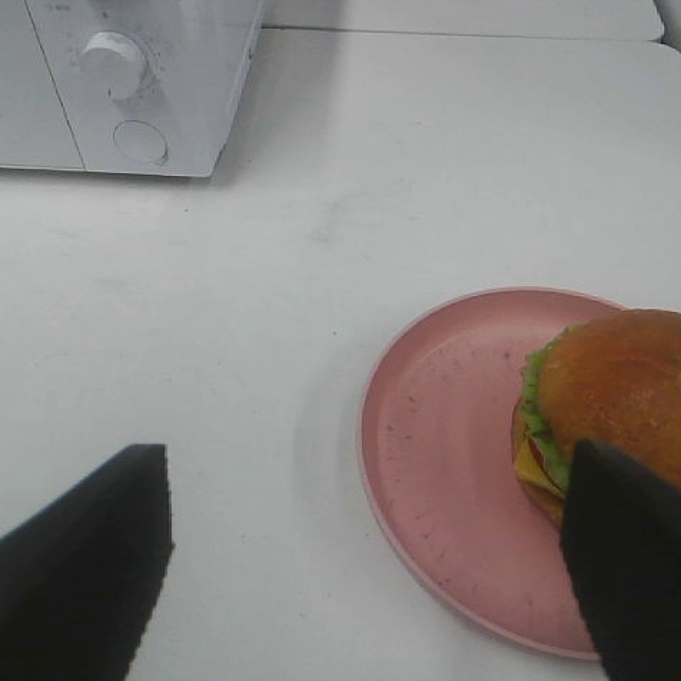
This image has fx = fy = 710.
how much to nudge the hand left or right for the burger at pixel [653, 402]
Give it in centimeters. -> right: 12.2 cm
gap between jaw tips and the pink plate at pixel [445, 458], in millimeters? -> approximately 275 mm
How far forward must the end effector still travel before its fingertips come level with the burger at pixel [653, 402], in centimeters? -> approximately 16.1 cm
